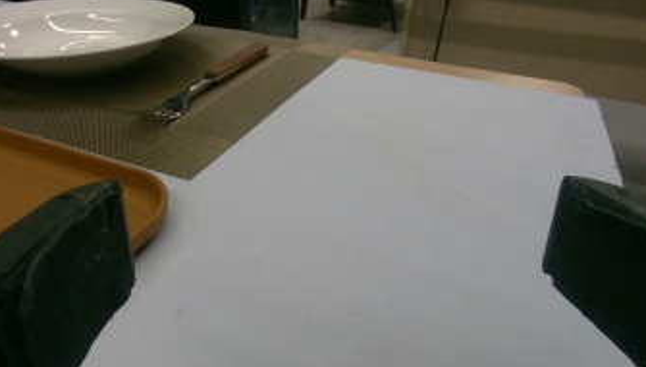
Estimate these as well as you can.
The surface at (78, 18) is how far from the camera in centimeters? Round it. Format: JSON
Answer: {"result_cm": 44}
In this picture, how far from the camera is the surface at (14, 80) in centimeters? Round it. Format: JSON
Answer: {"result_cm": 35}
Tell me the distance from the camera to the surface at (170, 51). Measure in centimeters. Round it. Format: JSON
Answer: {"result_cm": 44}
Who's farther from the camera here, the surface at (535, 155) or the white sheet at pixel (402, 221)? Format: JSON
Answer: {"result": "surface at (535, 155)"}
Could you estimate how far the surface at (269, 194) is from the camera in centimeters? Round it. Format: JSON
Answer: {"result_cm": 23}
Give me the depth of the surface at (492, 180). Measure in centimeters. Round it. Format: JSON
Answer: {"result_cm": 25}
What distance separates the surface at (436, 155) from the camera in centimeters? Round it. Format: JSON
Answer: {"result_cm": 28}
